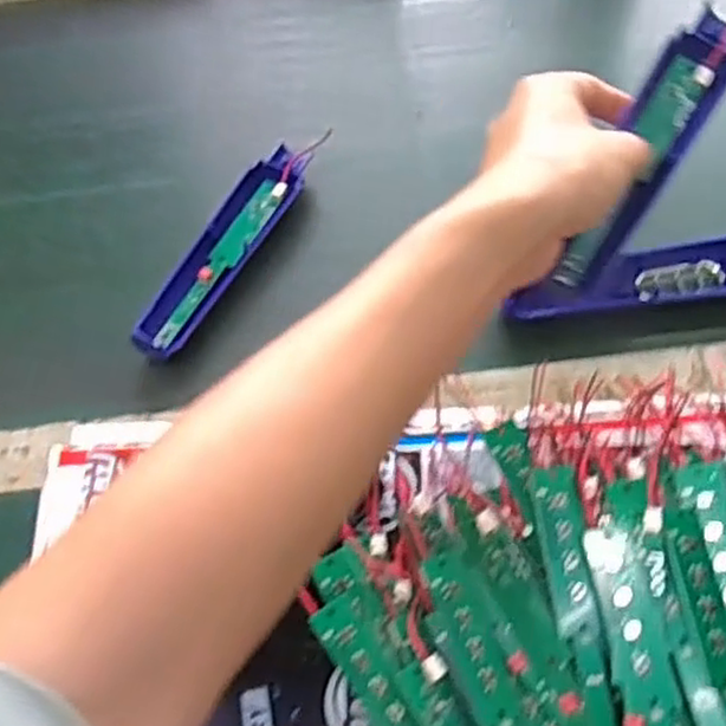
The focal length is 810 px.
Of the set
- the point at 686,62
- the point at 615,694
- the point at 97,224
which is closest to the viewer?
the point at 615,694

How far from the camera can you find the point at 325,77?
597mm

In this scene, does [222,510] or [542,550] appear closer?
[222,510]

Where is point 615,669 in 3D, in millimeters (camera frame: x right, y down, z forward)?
(99, 119, 330)

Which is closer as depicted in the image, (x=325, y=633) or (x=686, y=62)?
(x=325, y=633)

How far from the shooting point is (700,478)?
35.4cm

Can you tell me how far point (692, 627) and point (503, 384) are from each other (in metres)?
0.163

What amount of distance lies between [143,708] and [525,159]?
0.239 meters

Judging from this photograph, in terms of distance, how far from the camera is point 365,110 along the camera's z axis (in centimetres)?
57.9

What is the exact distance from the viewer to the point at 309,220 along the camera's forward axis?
0.530 meters

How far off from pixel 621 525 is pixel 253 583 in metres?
0.172

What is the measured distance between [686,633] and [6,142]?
0.523 meters

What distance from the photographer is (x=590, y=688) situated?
0.333 m

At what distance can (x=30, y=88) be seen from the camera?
599 mm

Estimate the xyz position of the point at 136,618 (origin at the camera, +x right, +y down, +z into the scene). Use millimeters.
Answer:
(-59, 66, 219)

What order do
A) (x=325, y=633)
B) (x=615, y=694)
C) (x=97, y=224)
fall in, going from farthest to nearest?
(x=97, y=224) > (x=325, y=633) > (x=615, y=694)

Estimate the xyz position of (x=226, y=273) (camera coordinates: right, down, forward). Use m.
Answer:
(-0.084, -0.056, 0.501)

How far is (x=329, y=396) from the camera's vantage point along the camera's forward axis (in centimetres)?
26.7

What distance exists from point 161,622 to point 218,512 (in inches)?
1.26

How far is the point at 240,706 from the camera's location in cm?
37.8

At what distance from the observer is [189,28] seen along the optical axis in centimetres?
63.4

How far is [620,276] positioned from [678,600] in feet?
0.698

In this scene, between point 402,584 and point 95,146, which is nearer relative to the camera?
point 402,584
